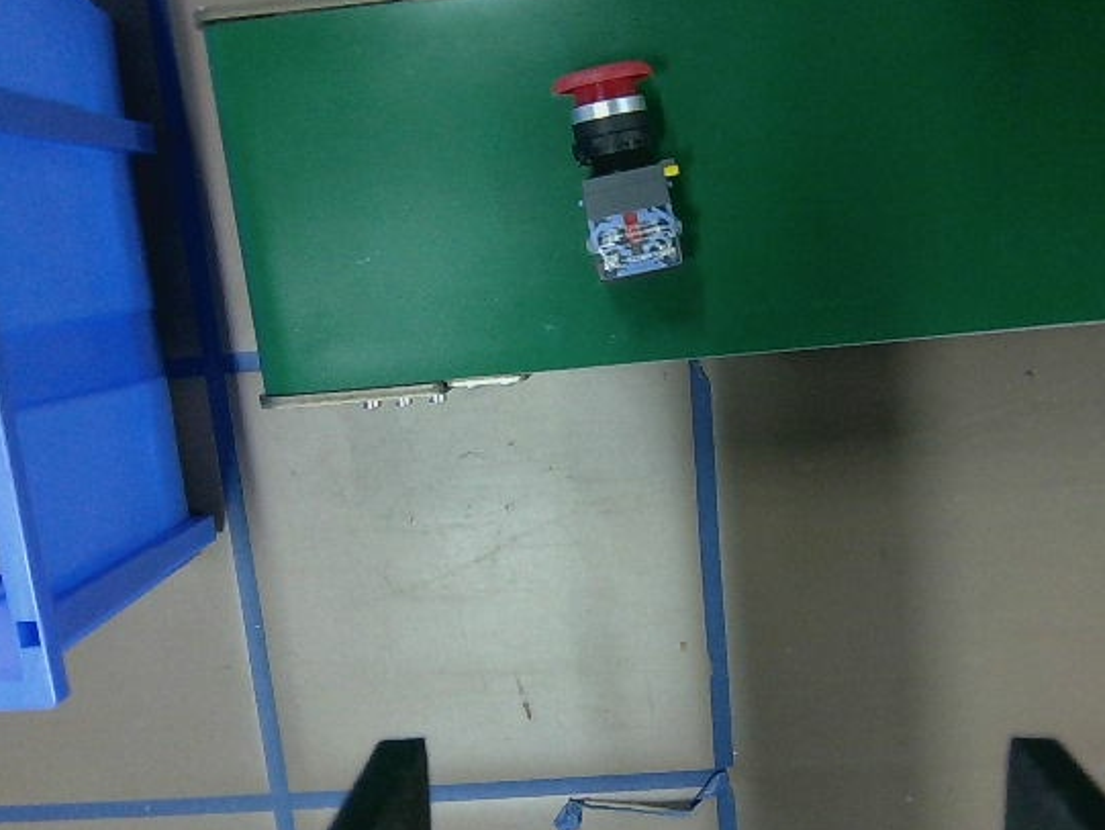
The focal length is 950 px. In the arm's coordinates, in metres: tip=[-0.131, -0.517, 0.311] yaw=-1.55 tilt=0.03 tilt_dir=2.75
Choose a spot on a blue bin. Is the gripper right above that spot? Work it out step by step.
Blue bin: at (97, 526)
Going straight down, the gripper lands at: (690, 442)
Error right in the picture ~ -0.250 m
Error up in the picture ~ -0.017 m
Picture right, in the arm's axes = (cos(yaw), sin(yaw)) = (cos(-1.55), sin(-1.55)) = (0.021, -1.000)
Picture up, in the arm's axes = (-sin(yaw), cos(yaw)) = (1.000, 0.021)
Move = error right * picture right + error up * picture up = -0.250 * (0.021, -1.000) + (-0.017) * (1.000, 0.021) = (-0.022, 0.250) m
New position = tip + move = (-0.131, -0.517) + (-0.022, 0.250) = (-0.153, -0.267) m
Distance to move = sqrt((-0.022)**2 + 0.250**2) = 0.251 m
Lined up (within 0.02 m)? 0.251 >= 0.02, so no
